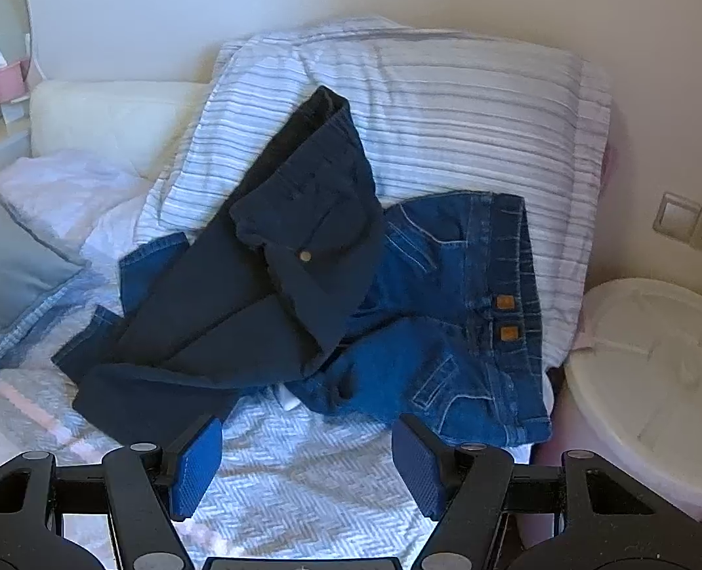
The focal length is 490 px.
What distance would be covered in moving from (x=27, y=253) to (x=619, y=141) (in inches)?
39.98

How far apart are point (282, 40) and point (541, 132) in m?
0.506

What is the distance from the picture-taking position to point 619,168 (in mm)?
771

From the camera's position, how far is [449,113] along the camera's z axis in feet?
2.216

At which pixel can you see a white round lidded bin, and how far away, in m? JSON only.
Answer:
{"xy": [678, 383], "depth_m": 0.636}

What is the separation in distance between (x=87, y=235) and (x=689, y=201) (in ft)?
3.586

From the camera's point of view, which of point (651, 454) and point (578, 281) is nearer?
point (651, 454)

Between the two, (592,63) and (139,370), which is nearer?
(139,370)

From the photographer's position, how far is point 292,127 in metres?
0.726

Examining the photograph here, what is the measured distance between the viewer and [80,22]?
3.329 feet

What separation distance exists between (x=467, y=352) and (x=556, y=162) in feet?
0.969

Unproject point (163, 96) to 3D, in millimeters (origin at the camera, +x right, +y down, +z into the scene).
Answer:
(-409, -425, 977)

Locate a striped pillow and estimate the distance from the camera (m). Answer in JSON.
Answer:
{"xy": [440, 115], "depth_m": 0.679}

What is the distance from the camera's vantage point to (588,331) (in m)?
0.706

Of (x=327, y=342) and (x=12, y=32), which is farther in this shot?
(x=12, y=32)

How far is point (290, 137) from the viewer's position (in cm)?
71.8

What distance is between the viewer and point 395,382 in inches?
22.21

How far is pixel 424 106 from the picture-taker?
0.689m

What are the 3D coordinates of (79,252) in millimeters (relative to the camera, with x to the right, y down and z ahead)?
(-463, -60, 747)
